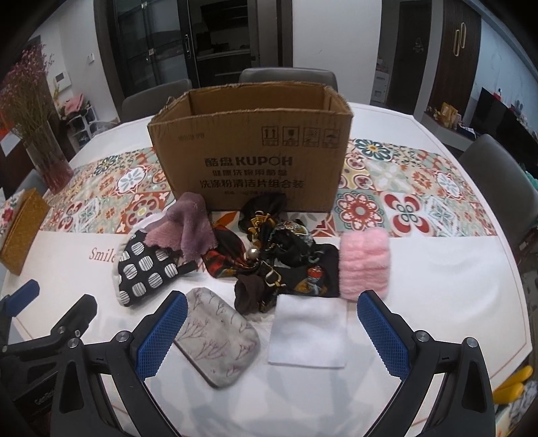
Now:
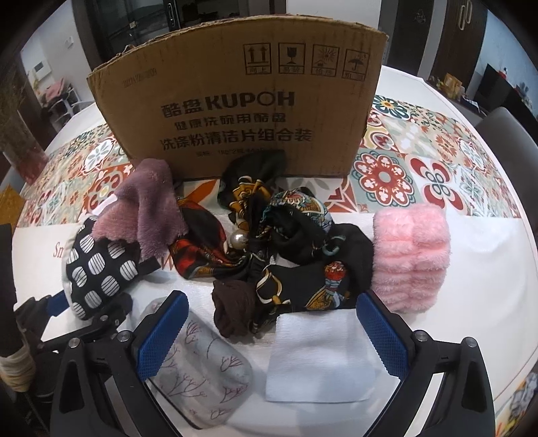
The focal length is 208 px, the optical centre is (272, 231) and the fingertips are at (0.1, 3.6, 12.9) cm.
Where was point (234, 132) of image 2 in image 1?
[252, 181]
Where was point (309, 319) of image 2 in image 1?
[298, 299]
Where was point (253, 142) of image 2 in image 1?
[264, 187]
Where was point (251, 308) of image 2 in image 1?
[261, 291]
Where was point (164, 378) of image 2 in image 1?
[193, 345]
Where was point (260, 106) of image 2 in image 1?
[270, 165]
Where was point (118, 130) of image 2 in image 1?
[167, 168]
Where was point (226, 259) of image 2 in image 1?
[245, 264]
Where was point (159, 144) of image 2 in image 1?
[199, 183]
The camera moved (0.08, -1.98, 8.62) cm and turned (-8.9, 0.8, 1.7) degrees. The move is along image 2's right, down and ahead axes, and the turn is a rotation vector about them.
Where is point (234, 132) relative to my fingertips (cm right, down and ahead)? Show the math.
Same point in image 1: (252, 181)
Lens distortion: too large to triangulate
Estimated depth ≈ 15.7 cm
Right of the camera ≈ -3.1 cm
Down from the camera ≈ -8.2 cm
From the fingertips = (right, down, depth) − fingertips = (-3.1, -8.2, 15.7) − (0.1, 3.6, 12.9) = (-3.2, -11.8, 2.8) cm
Is that point where the fingertips would close? no
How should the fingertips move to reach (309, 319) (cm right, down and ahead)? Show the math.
Same point in image 1: (298, 299)
Lens distortion: small
With the camera's turn undone = (298, 299) rotated by (8.9, -0.8, -1.7) degrees = (296, 264)
Shift in y = 264 − 319 = -55 px
Pixels from centre = 264 − 231 = 33 px
Depth = (focal length × move down − pixels from centre × move ahead) / shift = (208 × (-1.98) − 33 × 8.62) / (-55) = (-411.84 − 284.46) / (-55) = -696.3 / (-55) = 12.7 cm
Right of the camera ≈ 2.5 cm
Down from the camera ≈ 5.8 cm
From the fingertips = (right, down, depth) − fingertips = (2.5, 5.8, 12.7) − (0.1, 3.6, 12.9) = (2.4, 2.2, -0.2) cm
Is that point where the fingertips would close? no
